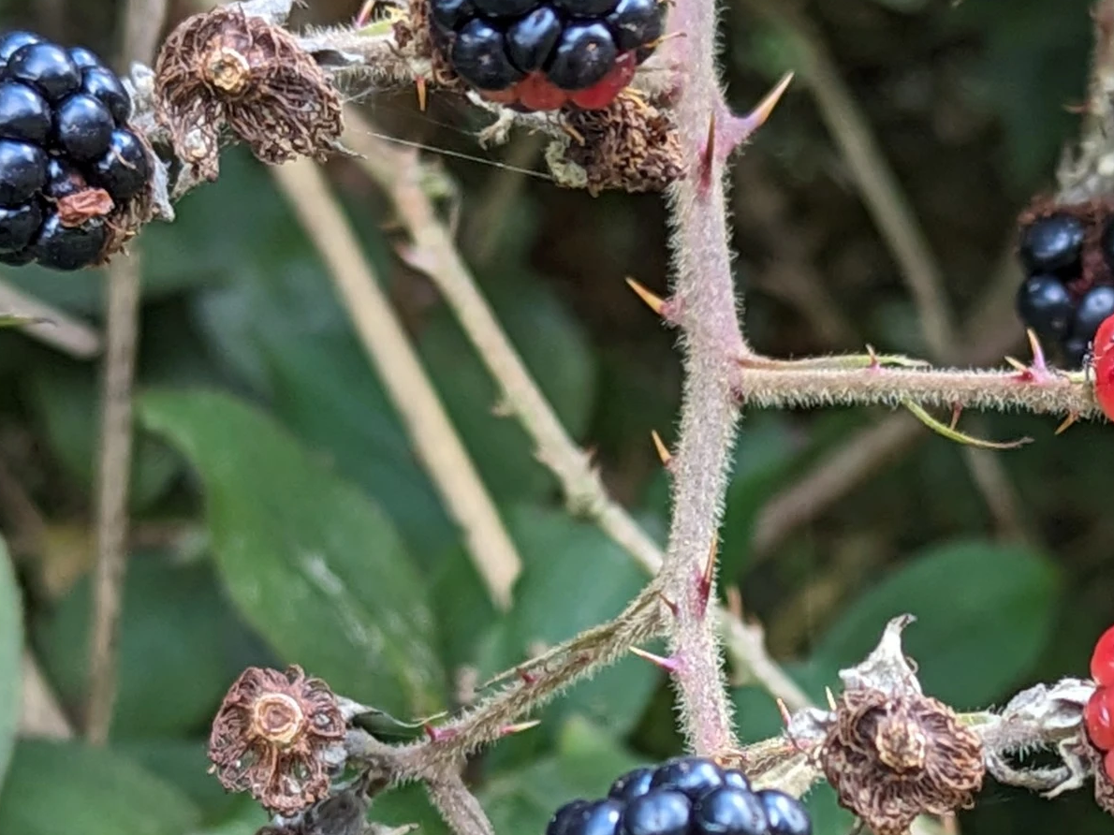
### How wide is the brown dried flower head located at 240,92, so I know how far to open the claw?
approx. 1 centimeter

